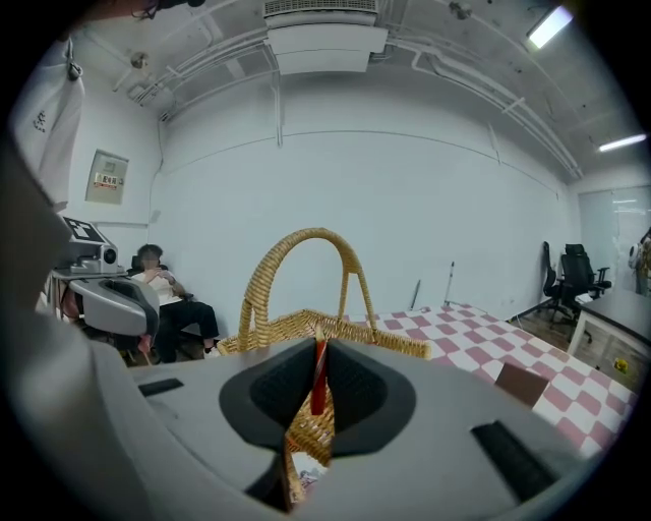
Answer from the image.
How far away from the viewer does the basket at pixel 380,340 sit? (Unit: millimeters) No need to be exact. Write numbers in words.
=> One hundred seventy-eight millimetres
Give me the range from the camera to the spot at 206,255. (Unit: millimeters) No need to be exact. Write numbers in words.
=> One thousand two hundred ninety-eight millimetres
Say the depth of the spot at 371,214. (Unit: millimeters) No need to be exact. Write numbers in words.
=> One thousand one hundred ninety-five millimetres
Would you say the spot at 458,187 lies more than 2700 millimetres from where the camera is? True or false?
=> False
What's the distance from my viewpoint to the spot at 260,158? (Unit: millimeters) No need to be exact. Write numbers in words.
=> One thousand one hundred ninety-one millimetres
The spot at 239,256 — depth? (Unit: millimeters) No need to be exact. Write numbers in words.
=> One thousand two hundred eighty millimetres
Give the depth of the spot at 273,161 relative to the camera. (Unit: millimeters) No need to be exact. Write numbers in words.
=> One thousand one hundred ninety millimetres
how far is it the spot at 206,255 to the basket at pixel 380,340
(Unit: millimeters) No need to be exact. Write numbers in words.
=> One thousand six hundred sixty-seven millimetres
